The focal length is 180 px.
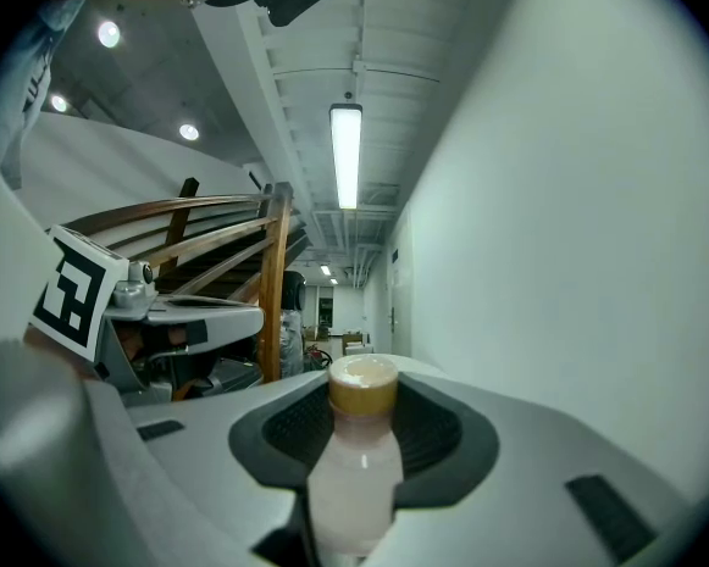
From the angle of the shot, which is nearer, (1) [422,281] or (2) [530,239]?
(2) [530,239]

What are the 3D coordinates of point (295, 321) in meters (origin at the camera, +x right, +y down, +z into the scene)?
(-0.600, 0.387, 1.830)

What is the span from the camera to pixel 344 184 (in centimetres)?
135.1

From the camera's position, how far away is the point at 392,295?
2.10 m

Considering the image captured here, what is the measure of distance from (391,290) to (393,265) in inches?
12.29

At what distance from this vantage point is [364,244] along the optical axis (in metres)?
2.74

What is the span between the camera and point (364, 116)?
988mm

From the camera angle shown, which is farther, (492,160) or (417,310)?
(417,310)

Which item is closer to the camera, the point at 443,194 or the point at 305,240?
the point at 443,194

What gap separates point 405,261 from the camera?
5.139 ft

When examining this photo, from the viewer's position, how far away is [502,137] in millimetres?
394

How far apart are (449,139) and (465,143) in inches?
6.36

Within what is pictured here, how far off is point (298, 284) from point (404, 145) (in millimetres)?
2058

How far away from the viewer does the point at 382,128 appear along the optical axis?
1.08 metres

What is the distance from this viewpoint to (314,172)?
156.8cm

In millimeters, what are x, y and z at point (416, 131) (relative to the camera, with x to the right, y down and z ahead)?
(438, -1108, 1060)

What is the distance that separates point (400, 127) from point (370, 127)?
218 mm

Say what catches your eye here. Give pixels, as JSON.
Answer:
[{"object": "bottle", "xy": [361, 461]}]
